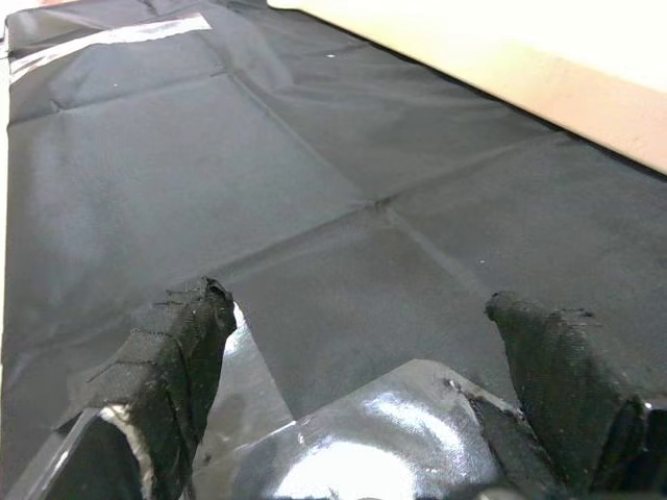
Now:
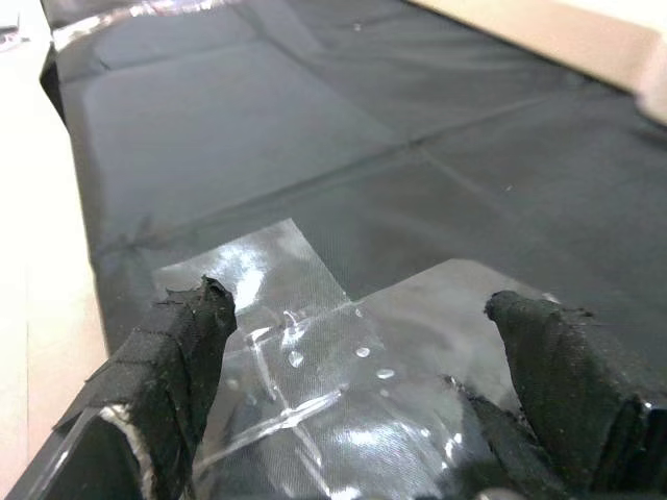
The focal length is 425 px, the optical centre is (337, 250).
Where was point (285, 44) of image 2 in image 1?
[252, 78]
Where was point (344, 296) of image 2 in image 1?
[288, 411]
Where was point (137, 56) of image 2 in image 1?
[93, 93]
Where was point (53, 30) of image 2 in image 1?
[11, 61]
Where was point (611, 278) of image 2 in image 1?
hidden
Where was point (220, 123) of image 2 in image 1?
[173, 176]
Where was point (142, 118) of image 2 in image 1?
[90, 169]
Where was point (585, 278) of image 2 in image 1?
hidden
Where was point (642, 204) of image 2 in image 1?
[627, 283]
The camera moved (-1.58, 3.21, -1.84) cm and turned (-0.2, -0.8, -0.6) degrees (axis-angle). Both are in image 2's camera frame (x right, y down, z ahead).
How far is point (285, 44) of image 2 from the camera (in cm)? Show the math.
Match in image 1: (252, 78)
Lens distortion: small
Corrected for the turn = (252, 78) rotated by (0.2, 0.8, 0.6) degrees = (260, 76)
Shift in y = 76 - 44 = 32 px
Pixels from centre = 76 - 250 = -174 px
Depth = (focal length * move down - pixels from centre * move ahead) / shift = (425 * 3.21 - (-174) * (-1.84)) / 32 = (1364.25 - 320.16) / 32 = 1044.09 / 32 = 32.6 cm
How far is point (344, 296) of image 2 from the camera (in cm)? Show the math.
Match in image 1: (288, 411)
Lens distortion: small
Corrected for the turn = (288, 411) rotated by (0.2, 0.8, 0.6) degrees = (292, 409)
Shift in y = 409 - 296 = 113 px
Pixels from centre = 409 - 250 = 159 px
Depth = (focal length * move down - pixels from centre * move ahead) / shift = (425 * 3.21 - 159 * (-1.84)) / 113 = (1364.25 - (-292.56)) / 113 = 1656.81 / 113 = 14.7 cm
